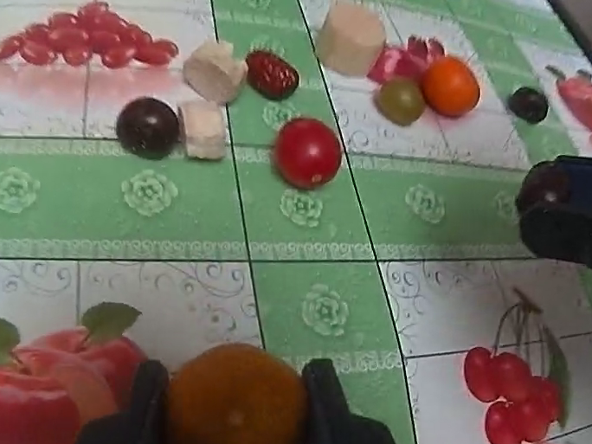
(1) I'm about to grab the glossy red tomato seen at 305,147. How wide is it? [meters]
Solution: around 0.029 meters
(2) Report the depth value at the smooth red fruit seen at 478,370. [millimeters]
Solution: around 212 millimeters
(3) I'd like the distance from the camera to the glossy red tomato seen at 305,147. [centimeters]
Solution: around 22.2 centimeters
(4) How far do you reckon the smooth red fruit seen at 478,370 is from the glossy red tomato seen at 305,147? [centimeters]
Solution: around 12.4 centimeters
